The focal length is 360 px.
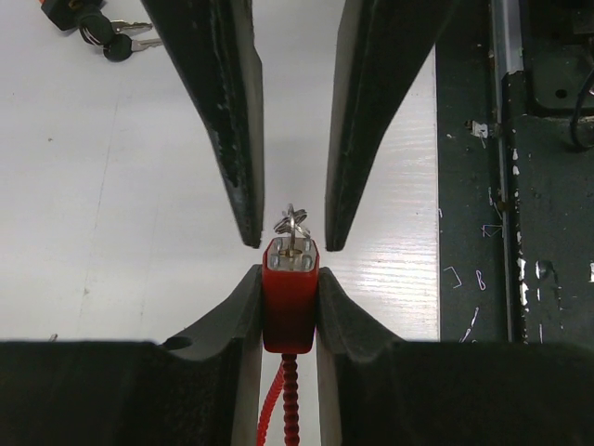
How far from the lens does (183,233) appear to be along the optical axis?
0.817 ft

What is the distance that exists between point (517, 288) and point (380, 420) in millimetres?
198

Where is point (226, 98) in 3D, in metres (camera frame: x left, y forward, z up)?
(0.014, 0.072, 0.026)

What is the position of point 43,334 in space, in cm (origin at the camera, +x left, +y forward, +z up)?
(18.1, 25.2, -7.6)

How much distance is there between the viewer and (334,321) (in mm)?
89

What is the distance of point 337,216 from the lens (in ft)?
0.31

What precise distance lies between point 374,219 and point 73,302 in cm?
21.6

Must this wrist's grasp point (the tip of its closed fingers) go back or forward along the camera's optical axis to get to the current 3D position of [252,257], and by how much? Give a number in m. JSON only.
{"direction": "forward", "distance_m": 0.088}

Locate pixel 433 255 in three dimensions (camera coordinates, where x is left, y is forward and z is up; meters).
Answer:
(-0.082, 0.218, -0.017)

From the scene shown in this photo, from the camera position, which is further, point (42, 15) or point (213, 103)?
point (42, 15)

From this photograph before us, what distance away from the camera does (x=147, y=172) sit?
26.4 cm

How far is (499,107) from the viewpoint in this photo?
0.24 meters

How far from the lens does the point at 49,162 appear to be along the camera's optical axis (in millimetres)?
281

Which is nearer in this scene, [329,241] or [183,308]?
[329,241]

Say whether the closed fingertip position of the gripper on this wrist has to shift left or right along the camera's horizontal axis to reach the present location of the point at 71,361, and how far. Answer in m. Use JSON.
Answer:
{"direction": "left", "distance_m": 0.017}

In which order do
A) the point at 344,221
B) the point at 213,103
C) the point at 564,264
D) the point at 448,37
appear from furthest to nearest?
the point at 448,37, the point at 564,264, the point at 344,221, the point at 213,103

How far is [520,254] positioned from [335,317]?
0.17 metres

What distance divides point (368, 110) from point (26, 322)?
29.3 cm

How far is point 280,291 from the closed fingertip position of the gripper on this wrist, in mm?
34

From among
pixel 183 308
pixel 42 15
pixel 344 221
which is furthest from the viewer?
pixel 42 15

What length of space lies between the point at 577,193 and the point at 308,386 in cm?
19.5

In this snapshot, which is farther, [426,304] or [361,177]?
[426,304]

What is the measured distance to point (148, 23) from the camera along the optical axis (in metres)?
0.29

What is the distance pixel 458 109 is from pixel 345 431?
0.24 metres

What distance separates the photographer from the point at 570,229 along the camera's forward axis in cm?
20.6

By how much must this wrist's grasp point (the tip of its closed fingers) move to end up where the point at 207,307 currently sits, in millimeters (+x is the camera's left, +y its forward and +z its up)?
(56, 86, -33)

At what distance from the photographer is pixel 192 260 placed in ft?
0.80
